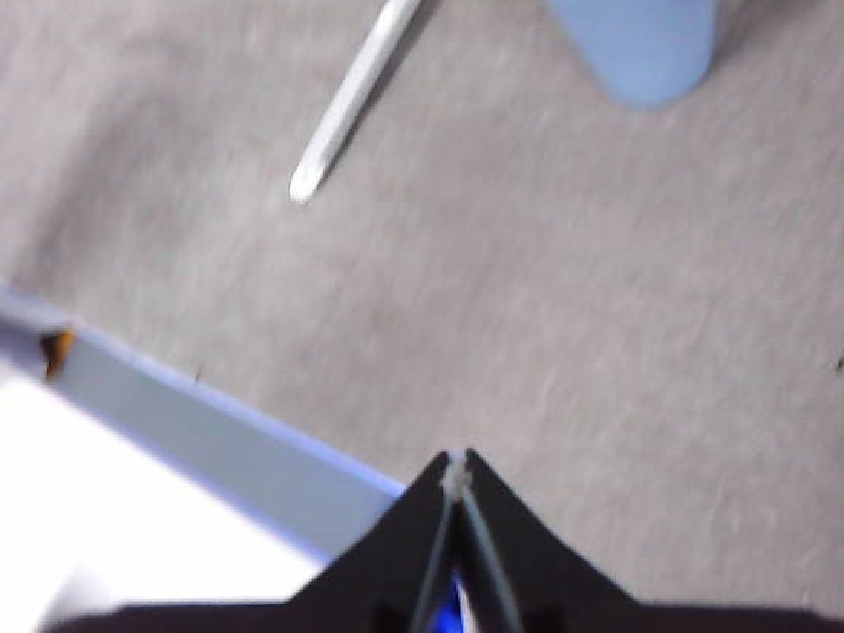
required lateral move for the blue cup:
right
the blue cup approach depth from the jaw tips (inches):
7.6
